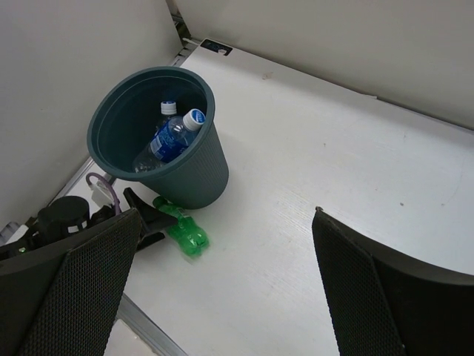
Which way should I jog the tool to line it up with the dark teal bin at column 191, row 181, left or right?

Left.

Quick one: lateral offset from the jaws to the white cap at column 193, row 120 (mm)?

64 mm left.

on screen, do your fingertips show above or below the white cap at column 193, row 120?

Below.

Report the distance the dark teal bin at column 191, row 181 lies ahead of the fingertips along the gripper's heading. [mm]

Roughly 256 mm.

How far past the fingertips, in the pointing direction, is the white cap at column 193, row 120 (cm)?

Roughly 28.1 cm.

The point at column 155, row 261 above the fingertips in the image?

No.

